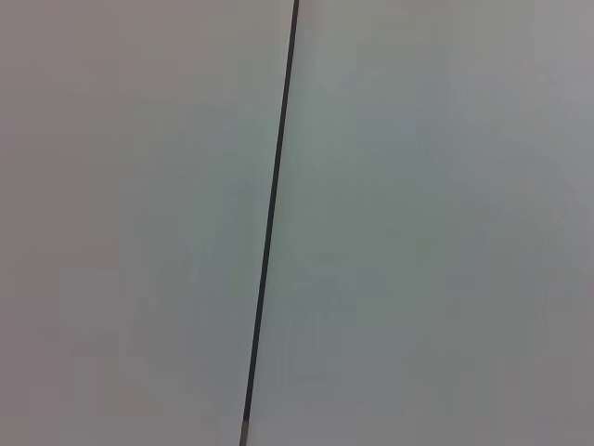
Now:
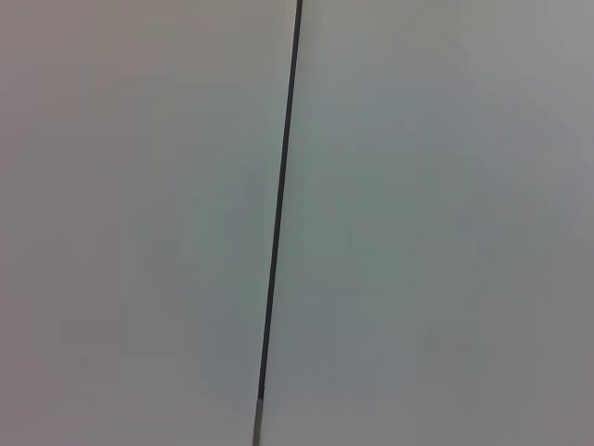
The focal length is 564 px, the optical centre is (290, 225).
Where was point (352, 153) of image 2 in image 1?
[342, 172]
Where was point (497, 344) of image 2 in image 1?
[483, 364]
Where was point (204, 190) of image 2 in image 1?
[195, 205]
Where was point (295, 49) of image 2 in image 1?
[289, 68]
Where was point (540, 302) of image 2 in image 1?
[526, 323]
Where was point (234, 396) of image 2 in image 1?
[220, 412]
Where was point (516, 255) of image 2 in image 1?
[503, 276]
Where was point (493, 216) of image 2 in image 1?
[480, 236]
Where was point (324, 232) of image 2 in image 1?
[313, 249]
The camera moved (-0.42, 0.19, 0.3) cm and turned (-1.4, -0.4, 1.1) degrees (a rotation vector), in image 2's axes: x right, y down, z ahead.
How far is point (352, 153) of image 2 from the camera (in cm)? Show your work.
Match in image 1: (342, 172)
Lens distortion: small
Without the rotation = (342, 172) rotated by (1.4, 0.4, -1.1) degrees = (345, 157)
Parallax in x = 345 − 352 = -7 px, too small to triangulate
Depth by eye ≈ 42.0 cm
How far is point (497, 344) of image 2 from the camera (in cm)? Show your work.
Match in image 1: (483, 364)
Lens distortion: small
Without the rotation = (483, 364) rotated by (1.4, 0.4, -1.1) degrees = (489, 346)
Parallax in x = 489 − 497 = -8 px, too small to triangulate
Depth by eye ≈ 38.7 cm
